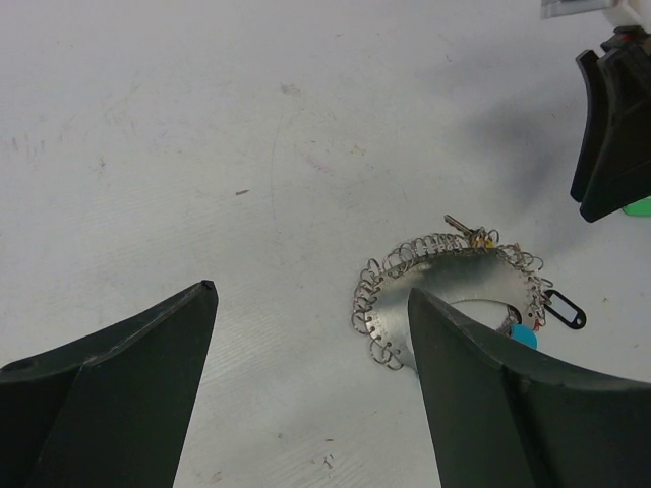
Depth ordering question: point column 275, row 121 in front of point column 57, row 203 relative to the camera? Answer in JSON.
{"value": false}
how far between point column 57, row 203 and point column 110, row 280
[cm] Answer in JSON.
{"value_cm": 8.3}
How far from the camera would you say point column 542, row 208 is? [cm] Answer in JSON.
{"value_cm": 42.3}
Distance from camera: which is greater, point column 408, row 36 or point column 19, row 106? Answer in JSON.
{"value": "point column 408, row 36"}
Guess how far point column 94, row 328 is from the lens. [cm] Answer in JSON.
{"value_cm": 30.7}
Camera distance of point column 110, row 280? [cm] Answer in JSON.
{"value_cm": 32.1}
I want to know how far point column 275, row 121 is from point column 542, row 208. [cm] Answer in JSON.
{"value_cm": 29.5}
